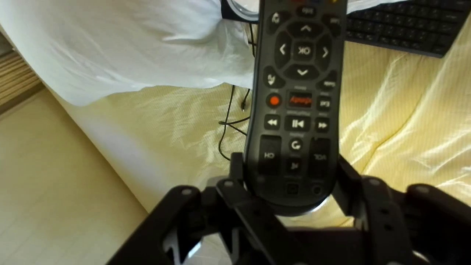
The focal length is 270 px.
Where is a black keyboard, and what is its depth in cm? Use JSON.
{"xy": [412, 29], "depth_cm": 49.2}
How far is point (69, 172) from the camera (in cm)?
111.0
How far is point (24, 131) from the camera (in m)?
1.033
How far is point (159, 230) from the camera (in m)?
0.092
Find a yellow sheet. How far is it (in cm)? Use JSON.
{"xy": [397, 110], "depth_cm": 61.1}
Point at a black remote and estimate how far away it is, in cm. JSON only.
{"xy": [298, 110], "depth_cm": 13.6}
